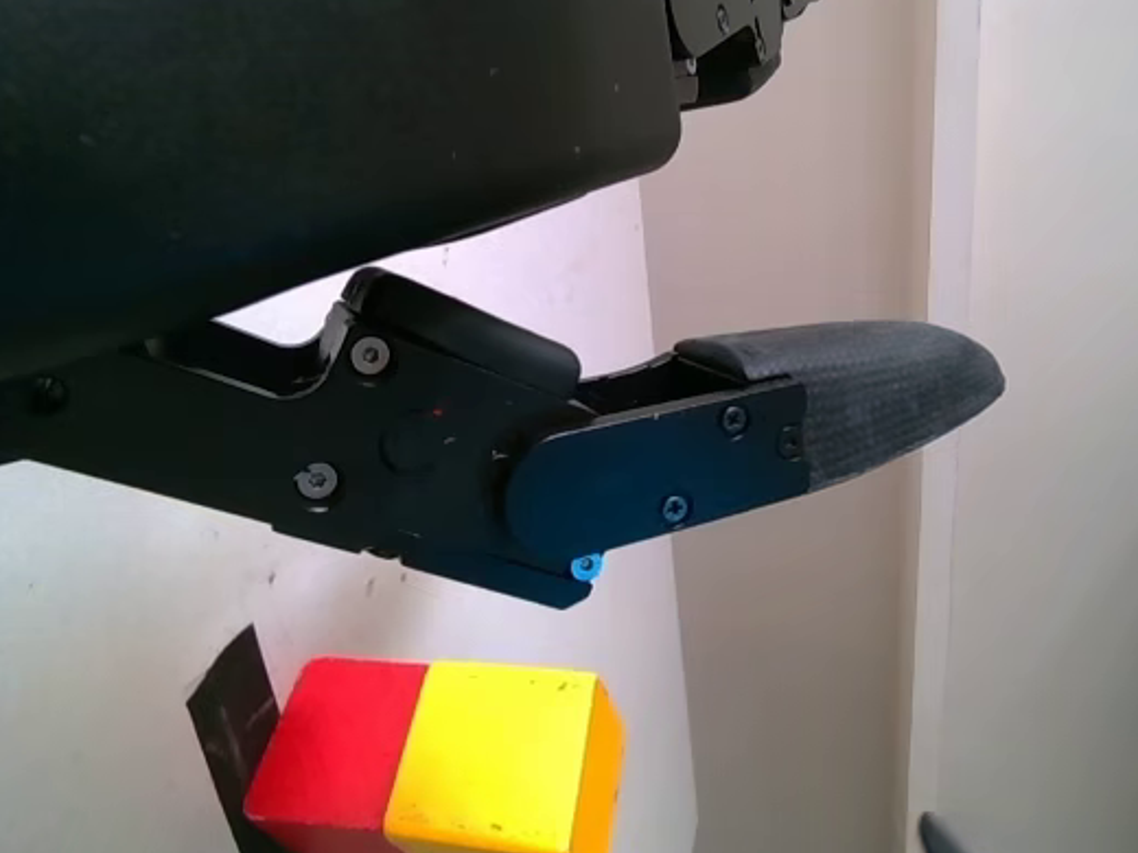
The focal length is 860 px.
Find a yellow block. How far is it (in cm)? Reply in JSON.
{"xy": [504, 795], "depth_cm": 21.8}
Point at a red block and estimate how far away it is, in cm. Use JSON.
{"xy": [318, 792], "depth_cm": 22.9}
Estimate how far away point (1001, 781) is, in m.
1.198
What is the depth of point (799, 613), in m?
1.079
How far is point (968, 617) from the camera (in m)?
1.094
